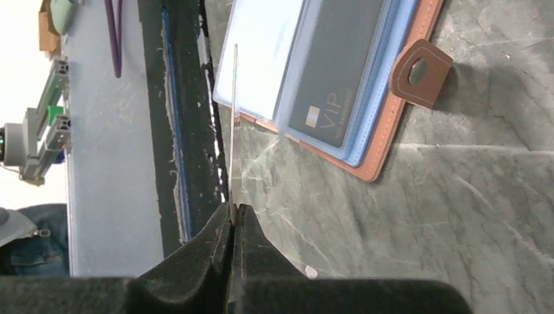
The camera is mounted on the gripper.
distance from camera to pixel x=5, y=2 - 95.7 inches
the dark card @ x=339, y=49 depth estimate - 8.0 inches
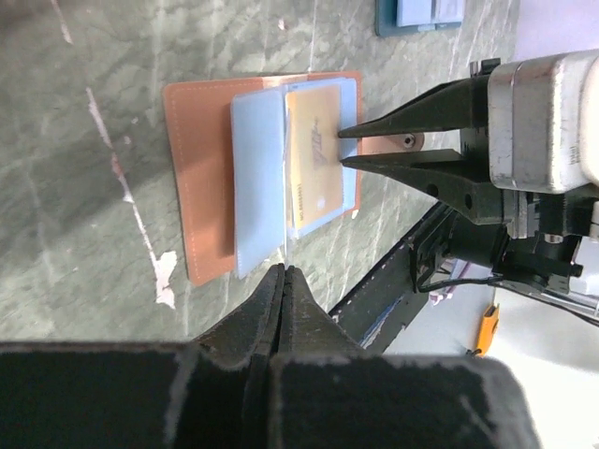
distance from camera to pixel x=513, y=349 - 41.7 inches
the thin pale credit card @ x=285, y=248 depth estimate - 10.9 inches
